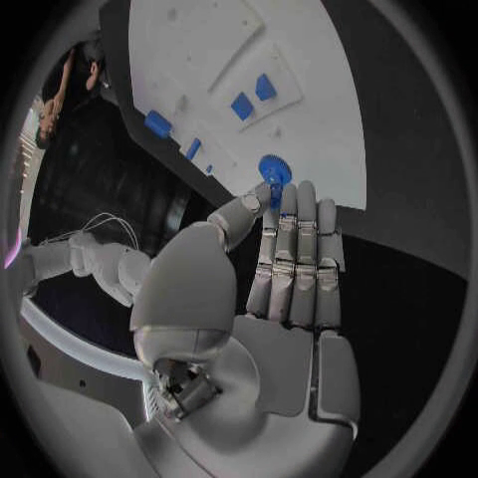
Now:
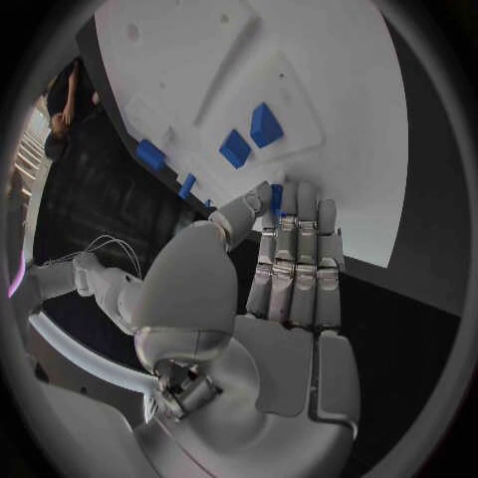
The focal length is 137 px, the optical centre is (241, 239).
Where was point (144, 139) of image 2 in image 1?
[153, 111]
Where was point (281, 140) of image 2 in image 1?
[275, 97]
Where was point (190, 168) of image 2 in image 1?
[196, 134]
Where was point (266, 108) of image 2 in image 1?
[265, 77]
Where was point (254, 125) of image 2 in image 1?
[258, 87]
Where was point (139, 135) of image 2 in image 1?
[147, 108]
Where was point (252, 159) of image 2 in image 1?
[253, 116]
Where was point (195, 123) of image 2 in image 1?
[209, 90]
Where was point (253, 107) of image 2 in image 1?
[256, 76]
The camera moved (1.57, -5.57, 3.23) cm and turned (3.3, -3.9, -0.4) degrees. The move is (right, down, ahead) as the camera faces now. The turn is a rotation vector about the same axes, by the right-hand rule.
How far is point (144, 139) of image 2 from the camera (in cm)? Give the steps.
In image 1: (153, 111)
Lens distortion: too large to triangulate
Estimated depth: about 20.7 cm
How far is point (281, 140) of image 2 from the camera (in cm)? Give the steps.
In image 1: (275, 97)
Lens distortion: too large to triangulate
Estimated depth: about 8.2 cm
